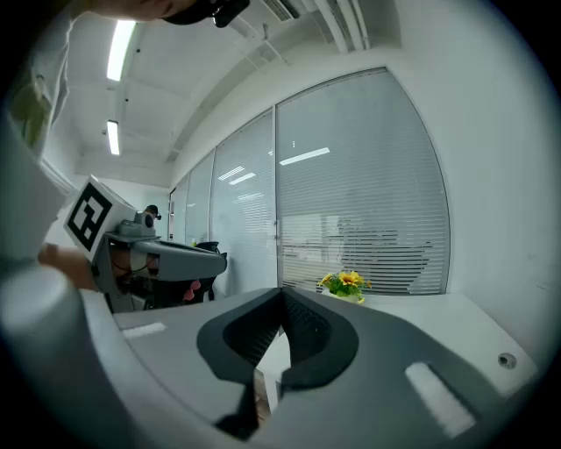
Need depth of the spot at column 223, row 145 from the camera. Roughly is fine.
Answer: About 1.52 m.
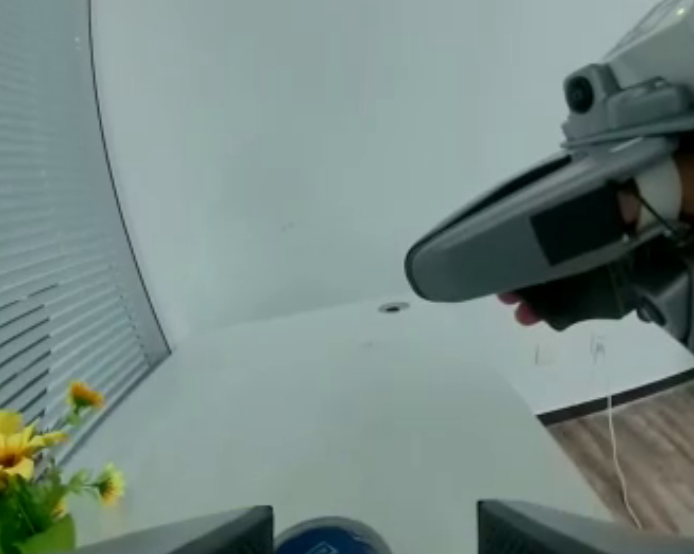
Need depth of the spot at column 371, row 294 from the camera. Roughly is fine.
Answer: About 0.76 m.
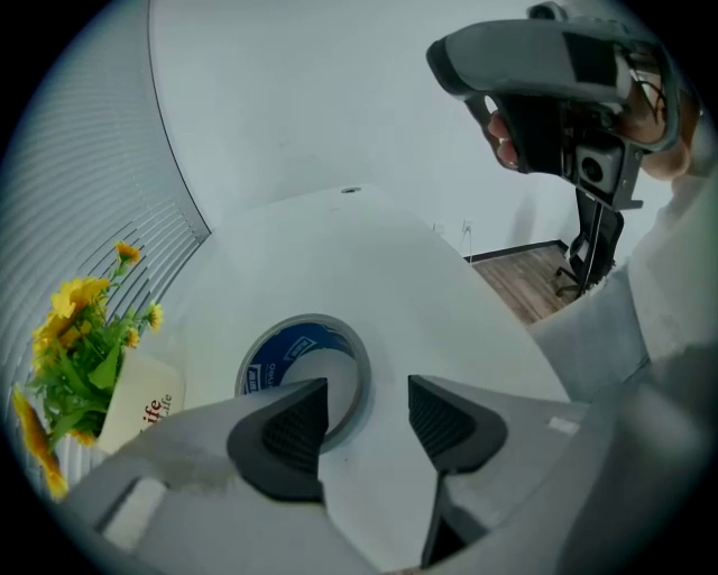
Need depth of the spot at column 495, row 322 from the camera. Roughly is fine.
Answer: About 0.16 m.
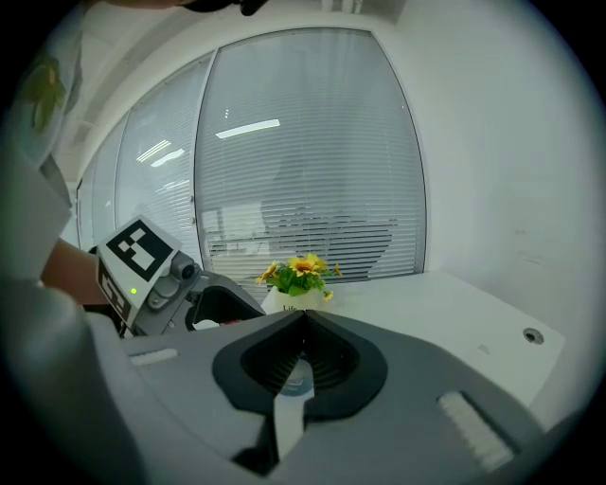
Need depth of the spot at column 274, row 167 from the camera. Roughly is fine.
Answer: About 0.54 m.
